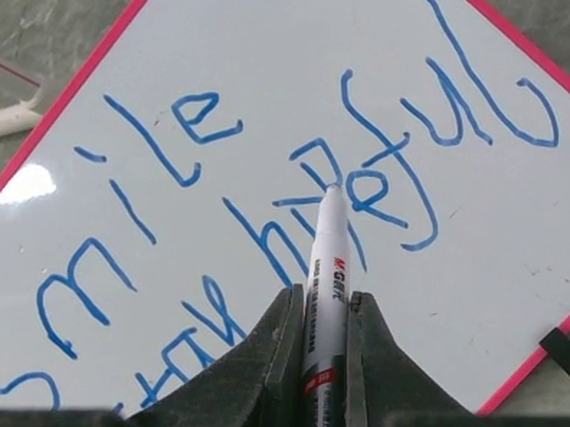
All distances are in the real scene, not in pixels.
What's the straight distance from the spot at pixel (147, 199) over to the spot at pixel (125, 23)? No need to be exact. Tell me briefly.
About 3 inches, straight-line.

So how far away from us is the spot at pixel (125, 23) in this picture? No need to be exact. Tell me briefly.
Close to 13 inches.

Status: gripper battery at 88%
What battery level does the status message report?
88%

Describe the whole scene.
A dark two-fingered gripper holds a white pen-like marker over a whiteboard with a pinkish-red border. Blue handwriting runs diagonally across the board, and a grey surface shows around its edges.

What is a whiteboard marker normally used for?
Writing on whiteboards

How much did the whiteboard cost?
The photo can't show what the whiteboard cost, so I can't tell.

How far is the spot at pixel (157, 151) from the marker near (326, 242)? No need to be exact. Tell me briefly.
I'd say 8 inches.

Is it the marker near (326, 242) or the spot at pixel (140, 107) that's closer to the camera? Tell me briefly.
Looks like the marker near (326, 242).

